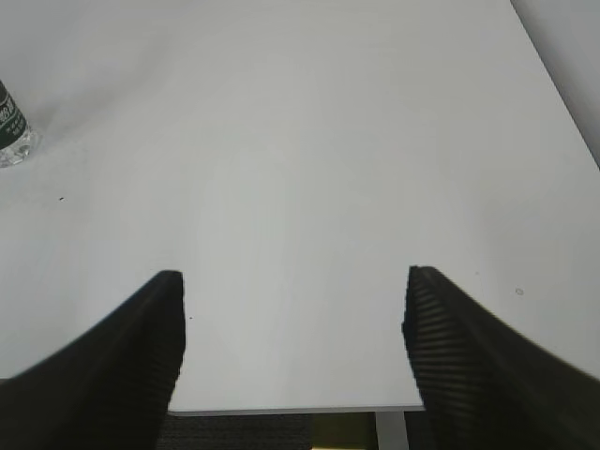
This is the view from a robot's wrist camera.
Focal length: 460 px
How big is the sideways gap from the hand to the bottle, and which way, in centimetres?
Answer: Left 24.8 centimeters
